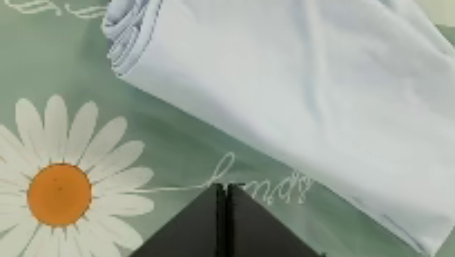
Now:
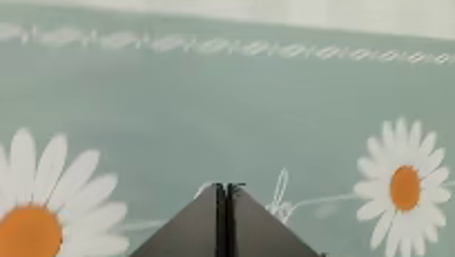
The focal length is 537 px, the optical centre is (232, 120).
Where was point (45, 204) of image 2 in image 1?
[76, 164]
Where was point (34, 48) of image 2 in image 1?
[69, 17]
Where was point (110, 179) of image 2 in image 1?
[138, 144]
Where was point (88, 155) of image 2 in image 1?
[117, 121]
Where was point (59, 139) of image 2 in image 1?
[89, 105]
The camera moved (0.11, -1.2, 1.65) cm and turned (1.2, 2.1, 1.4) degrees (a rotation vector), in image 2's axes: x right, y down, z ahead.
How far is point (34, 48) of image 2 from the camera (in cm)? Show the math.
Same point in image 1: (69, 17)
Lens distortion: small
Without the rotation = (69, 17) rotated by (-1.2, -2.1, -1.4) degrees = (46, 32)
Disparity in y = 32 - 48 = -16 px
Pixels from centre = 32 - 120 = -88 px
Depth = (focal length * move down - pixels from centre * move ahead) / disparity = (537 * (-1.2) - (-88) * 1.65) / (-16) = (-644.4 - (-145.2)) / (-16) = -499.2 / (-16) = 31.2 cm
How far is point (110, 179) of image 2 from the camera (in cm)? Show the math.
Same point in image 1: (138, 144)
Lens distortion: small
Without the rotation = (138, 144) rotated by (-1.2, -2.1, -1.4) degrees = (118, 158)
Disparity in y = 158 - 179 = -21 px
Pixels from centre = 158 - 120 = 38 px
Depth = (focal length * move down - pixels from centre * move ahead) / disparity = (537 * (-1.2) - 38 * 1.65) / (-21) = (-644.4 - 62.7) / (-21) = -707.1 / (-21) = 33.7 cm
